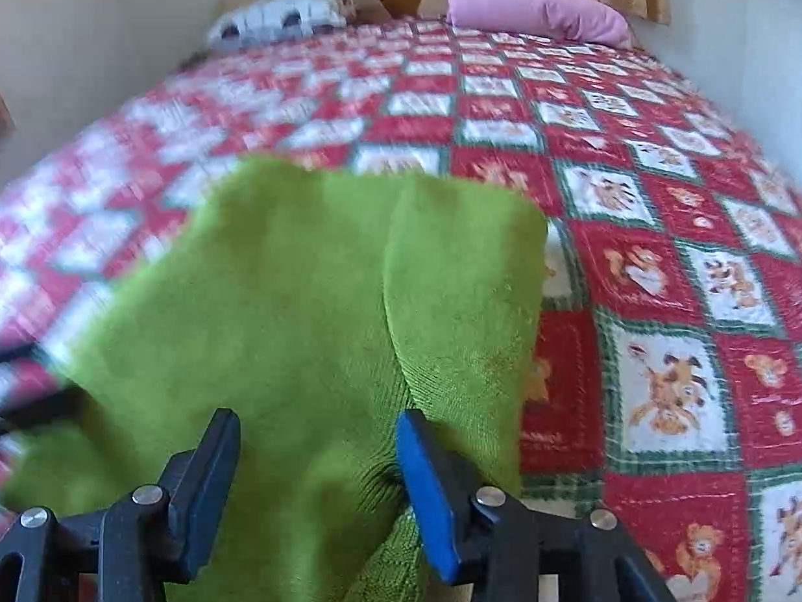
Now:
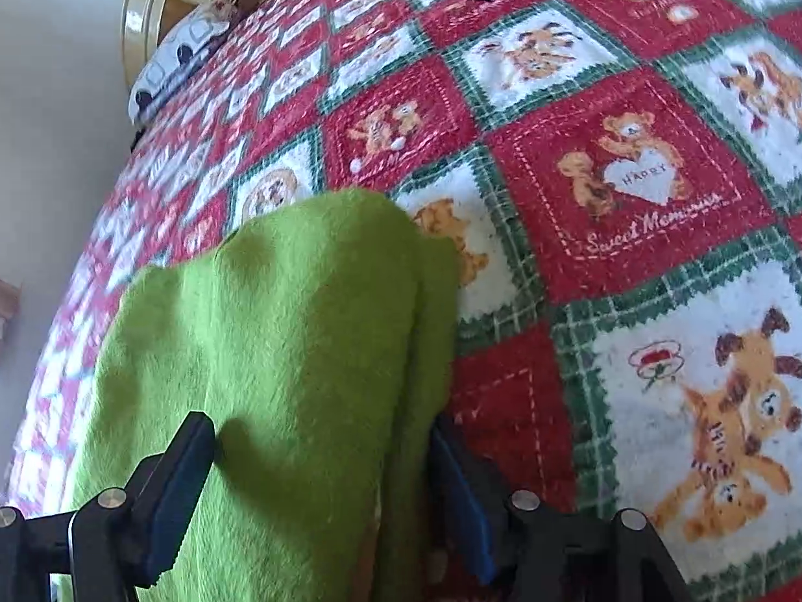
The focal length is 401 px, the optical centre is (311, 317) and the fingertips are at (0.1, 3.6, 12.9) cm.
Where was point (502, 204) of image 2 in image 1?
[572, 252]
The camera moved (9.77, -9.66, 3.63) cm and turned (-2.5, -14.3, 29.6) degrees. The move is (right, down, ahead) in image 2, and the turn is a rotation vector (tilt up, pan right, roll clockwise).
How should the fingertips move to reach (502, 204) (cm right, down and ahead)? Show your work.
In image 1: (572, 252)
Lens distortion: too large to triangulate
Estimated depth ≈ 13.1 cm
Right of the camera ≈ 7.0 cm
Down from the camera ≈ -4.1 cm
Offset = (right, down, depth) - fingertips = (7.0, -4.1, 13.1) - (0.1, 3.6, 12.9) = (6.9, -7.7, 0.2) cm
Between the fingers? no
